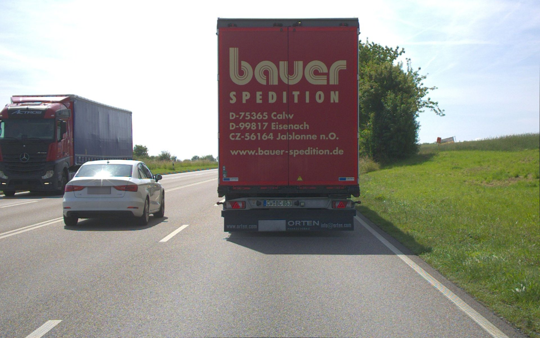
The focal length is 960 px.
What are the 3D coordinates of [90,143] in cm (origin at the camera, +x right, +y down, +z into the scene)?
(-764, -93, 4144)

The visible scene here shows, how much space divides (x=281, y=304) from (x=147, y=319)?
5.21 feet

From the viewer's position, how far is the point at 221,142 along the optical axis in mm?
16940

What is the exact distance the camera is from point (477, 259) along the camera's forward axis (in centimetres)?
1278

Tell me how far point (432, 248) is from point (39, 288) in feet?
20.6

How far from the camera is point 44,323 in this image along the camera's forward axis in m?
8.65

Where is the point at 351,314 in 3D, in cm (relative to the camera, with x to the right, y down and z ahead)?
(79, 140, 915)

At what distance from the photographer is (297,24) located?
16.8 metres

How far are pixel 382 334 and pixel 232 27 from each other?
31.8 ft

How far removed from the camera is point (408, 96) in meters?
62.7

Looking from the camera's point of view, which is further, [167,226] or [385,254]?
[167,226]

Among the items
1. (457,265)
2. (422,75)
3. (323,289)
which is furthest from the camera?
(422,75)

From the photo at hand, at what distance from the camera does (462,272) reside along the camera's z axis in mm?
12177

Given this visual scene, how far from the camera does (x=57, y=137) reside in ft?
127

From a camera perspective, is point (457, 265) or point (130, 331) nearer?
point (130, 331)

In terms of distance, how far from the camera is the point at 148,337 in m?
8.08

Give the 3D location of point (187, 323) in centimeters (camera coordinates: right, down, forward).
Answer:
(-73, 141, 868)

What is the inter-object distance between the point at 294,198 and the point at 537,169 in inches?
1276

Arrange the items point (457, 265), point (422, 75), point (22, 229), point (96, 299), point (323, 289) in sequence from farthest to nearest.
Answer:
point (422, 75), point (22, 229), point (457, 265), point (323, 289), point (96, 299)

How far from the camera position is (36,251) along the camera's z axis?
14.9 m

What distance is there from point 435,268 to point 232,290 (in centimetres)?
340

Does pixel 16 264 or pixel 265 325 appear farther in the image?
pixel 16 264

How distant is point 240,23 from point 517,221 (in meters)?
8.10
